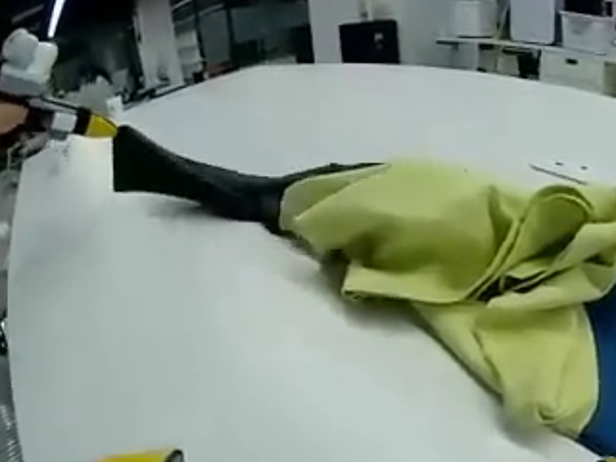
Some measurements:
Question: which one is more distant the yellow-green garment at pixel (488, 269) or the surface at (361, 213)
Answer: surface at (361, 213)

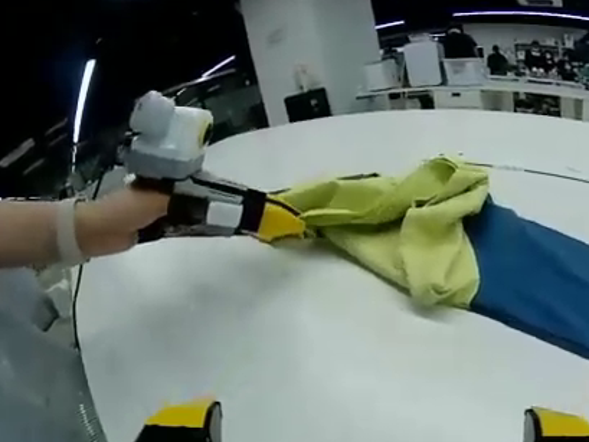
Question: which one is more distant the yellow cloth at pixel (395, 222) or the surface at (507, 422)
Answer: yellow cloth at pixel (395, 222)

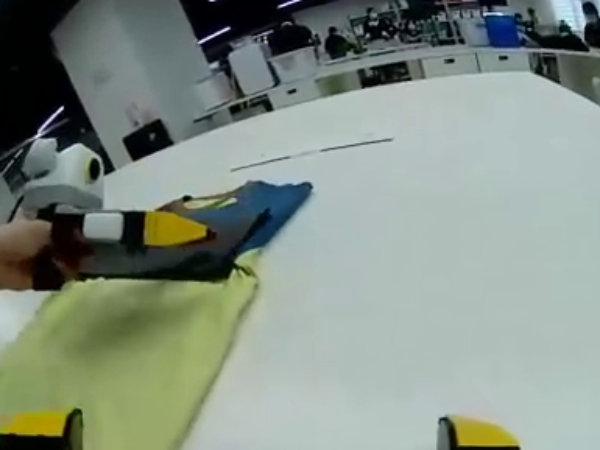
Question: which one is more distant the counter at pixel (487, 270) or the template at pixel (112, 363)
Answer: template

